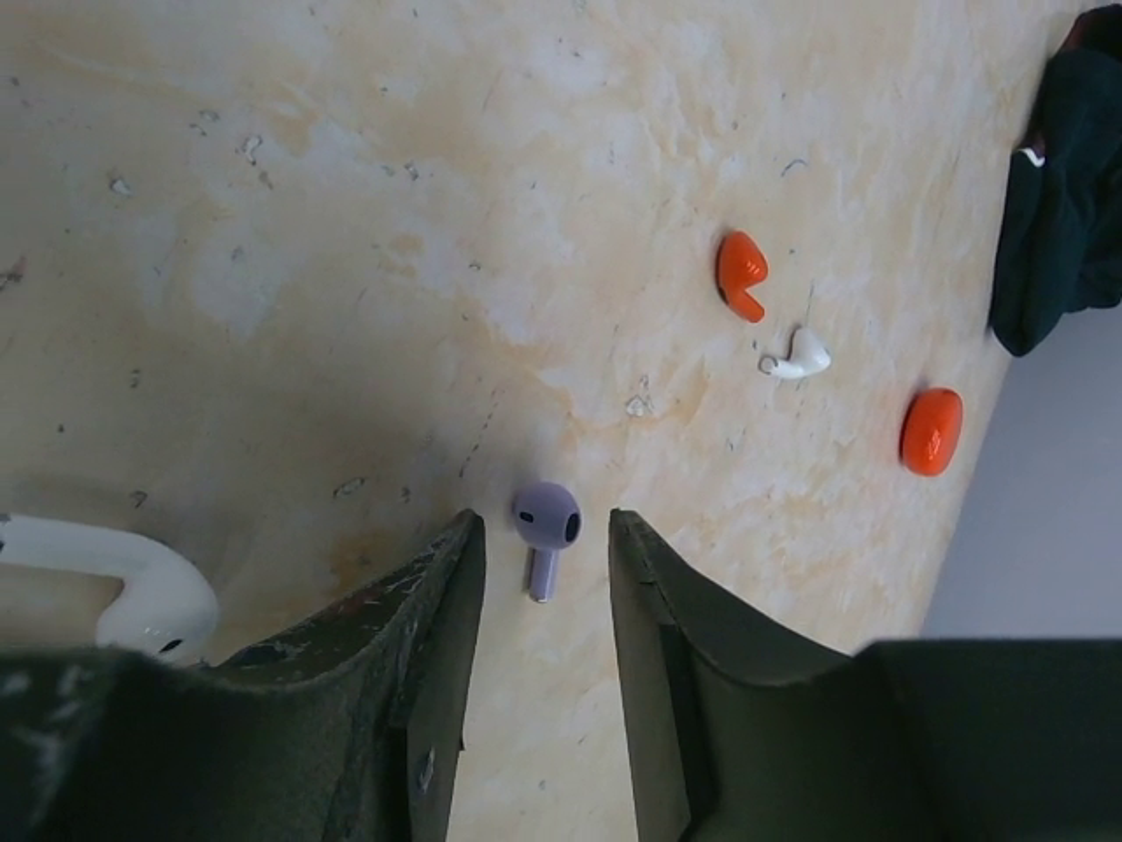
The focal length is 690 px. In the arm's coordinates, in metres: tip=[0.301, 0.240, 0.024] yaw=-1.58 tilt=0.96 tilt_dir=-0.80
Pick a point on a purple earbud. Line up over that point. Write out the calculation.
Purple earbud: pixel (547, 513)
Where the gripper would land: (507, 505)
Offset right in the picture ≈ 0.007 m
Offset up in the picture ≈ -0.002 m
Picture right, in the arm's axes = (cos(yaw), sin(yaw)) = (cos(-1.58), sin(-1.58)) = (-0.009, -1.000)
Picture up, in the arm's axes = (-sin(yaw), cos(yaw)) = (1.000, -0.009)
Move = offset right * picture right + offset up * picture up = 0.007 * (-0.009, -1.000) + (-0.002) * (1.000, -0.009) = (-0.002, -0.007) m
Target = tip + move = (0.301, 0.240) + (-0.002, -0.007) = (0.299, 0.233) m
Distance to move = sqrt((-0.002)^2 + (-0.007)^2) = 0.007 m
Lined up already (within 0.02 m)? 0.007 < 0.02, so yes
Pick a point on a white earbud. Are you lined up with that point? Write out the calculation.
White earbud: pixel (809, 358)
Where the gripper would land: (507, 505)
Offset right in the picture ≈ 0.135 m
Offset up in the picture ≈ 0.020 m
Picture right, in the arm's axes = (cos(yaw), sin(yaw)) = (cos(-1.58), sin(-1.58)) = (-0.009, -1.000)
Picture up, in the arm's axes = (-sin(yaw), cos(yaw)) = (1.000, -0.009)
Move = offset right * picture right + offset up * picture up = 0.135 * (-0.009, -1.000) + 0.020 * (1.000, -0.009) = (0.019, -0.135) m
Target = tip + move = (0.301, 0.240) + (0.019, -0.135) = (0.320, 0.105) m
Distance to move = sqrt(0.019^2 + (-0.135)^2) = 0.136 m
Lined up (within 0.02 m)? 0.136 >= 0.02, so no
